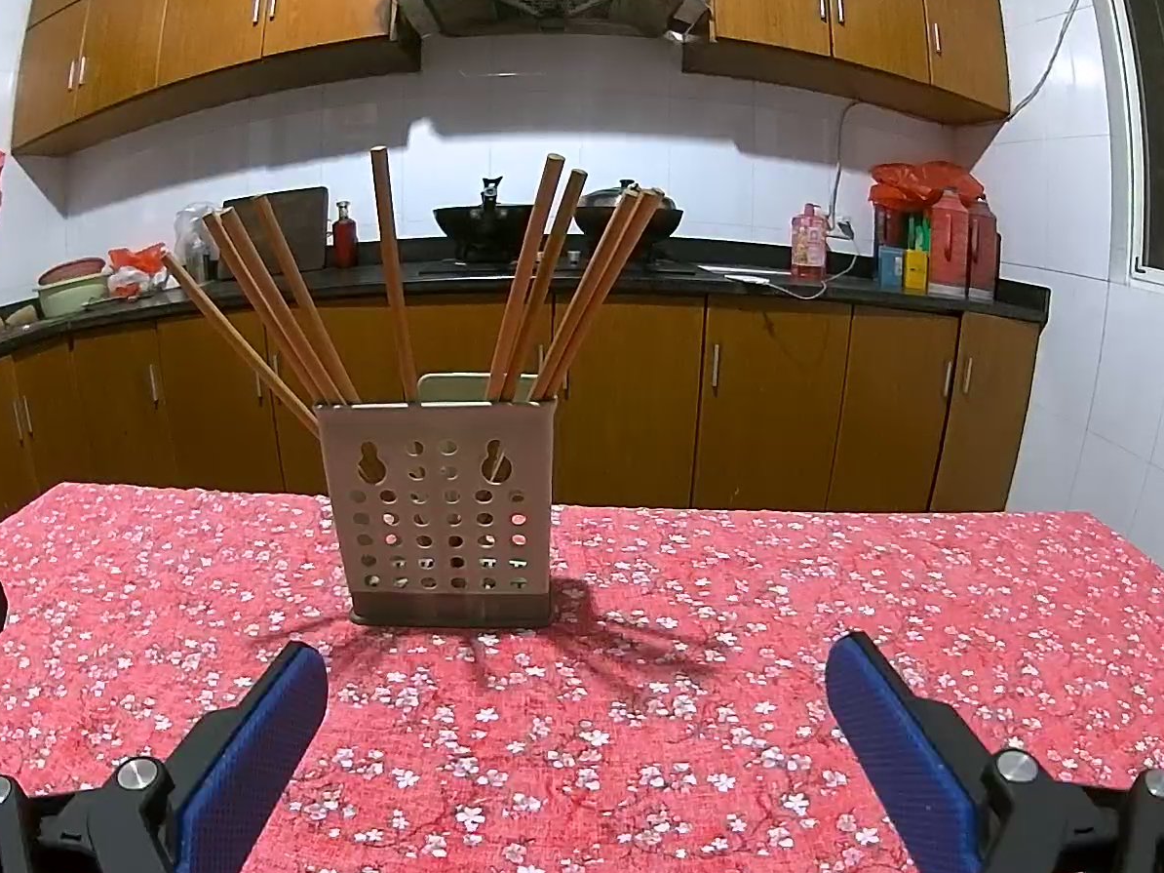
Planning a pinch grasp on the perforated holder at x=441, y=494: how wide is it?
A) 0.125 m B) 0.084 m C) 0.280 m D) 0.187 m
A) 0.125 m
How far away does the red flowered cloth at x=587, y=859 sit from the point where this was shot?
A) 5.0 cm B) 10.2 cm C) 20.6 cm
C) 20.6 cm
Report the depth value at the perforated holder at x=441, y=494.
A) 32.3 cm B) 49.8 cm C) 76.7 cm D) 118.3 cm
A) 32.3 cm
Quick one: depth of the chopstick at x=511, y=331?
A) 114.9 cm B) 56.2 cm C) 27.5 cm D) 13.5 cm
C) 27.5 cm
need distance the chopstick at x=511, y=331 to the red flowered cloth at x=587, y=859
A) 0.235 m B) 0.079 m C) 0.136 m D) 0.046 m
A) 0.235 m
